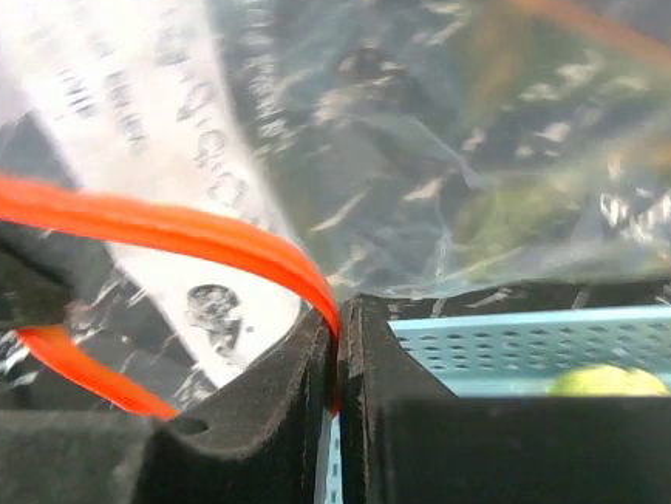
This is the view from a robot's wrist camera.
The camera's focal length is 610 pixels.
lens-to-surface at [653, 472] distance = 31 mm
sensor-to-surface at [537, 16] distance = 505 mm
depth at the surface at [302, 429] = 94 mm
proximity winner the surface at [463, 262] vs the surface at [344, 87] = The surface at [463, 262]
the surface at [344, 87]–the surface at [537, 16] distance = 176 mm
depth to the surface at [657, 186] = 406 mm
